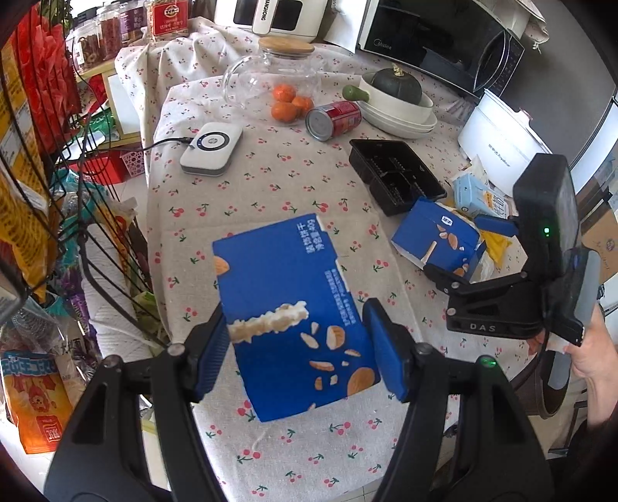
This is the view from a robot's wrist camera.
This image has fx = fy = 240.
### Using depth, how far is the flattened blue biscuit box at [286, 309] from the cherry-print table at [270, 185]? Report lengths in inches.
7.5 inches

### Range to the cherry-print table at [270, 185]? Report lengths in inches.
10.4 inches

### The flattened blue biscuit box at [286, 309] or pixel [392, 253]: which one is nearer the camera?
the flattened blue biscuit box at [286, 309]

### Tell me the distance from the camera to pixel [419, 335]. Report lengths in inches.
8.0 inches

